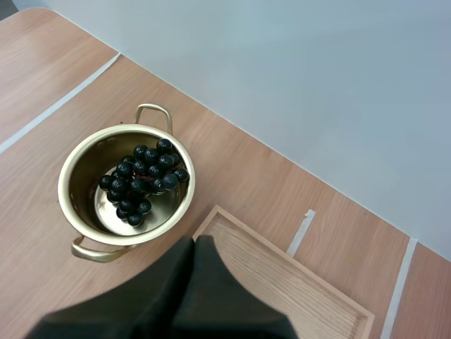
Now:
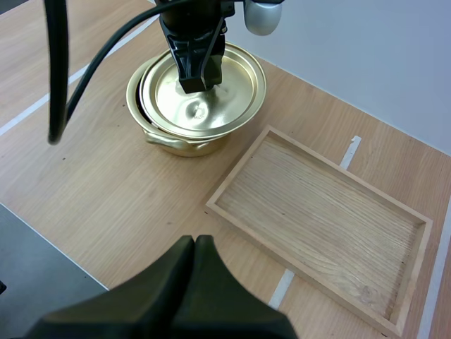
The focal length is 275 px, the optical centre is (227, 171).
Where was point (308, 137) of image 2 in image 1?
[260, 212]
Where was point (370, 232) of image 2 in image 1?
[312, 326]
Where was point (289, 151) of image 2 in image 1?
[238, 232]
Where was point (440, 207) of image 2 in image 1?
[386, 292]
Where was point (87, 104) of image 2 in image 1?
[24, 174]
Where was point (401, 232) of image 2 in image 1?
[343, 325]
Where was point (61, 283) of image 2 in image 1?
hidden
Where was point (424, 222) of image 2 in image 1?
[366, 316]
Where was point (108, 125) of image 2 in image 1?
[46, 200]
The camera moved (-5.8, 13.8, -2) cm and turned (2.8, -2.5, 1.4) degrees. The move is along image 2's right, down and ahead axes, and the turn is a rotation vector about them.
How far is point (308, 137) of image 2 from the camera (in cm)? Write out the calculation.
Same point in image 1: (260, 212)
Lens distortion: small
Without the rotation = (260, 212) rotated by (-2.8, 2.5, -1.4) degrees = (274, 225)
Shift in y = 225 − 137 = 88 px
Pixels from centre = 225 − 171 = 54 px
Depth = (focal length × move down − pixels from centre × move ahead) / shift = (275 × 13.8 − 54 × (-2)) / 88 = (3795 − (-108)) / 88 = 3903 / 88 = 44.4 cm
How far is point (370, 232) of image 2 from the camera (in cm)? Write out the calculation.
Same point in image 1: (312, 326)
Lens distortion: small
Without the rotation = (312, 326) rotated by (-2.8, 2.5, -1.4) degrees = (332, 344)
Shift in y = 344 − 232 = 112 px
Pixels from centre = 344 − 171 = 173 px
Depth = (focal length × move down − pixels from centre × move ahead) / shift = (275 × 13.8 − 173 × (-2)) / 112 = (3795 − (-346)) / 112 = 4141 / 112 = 37.0 cm
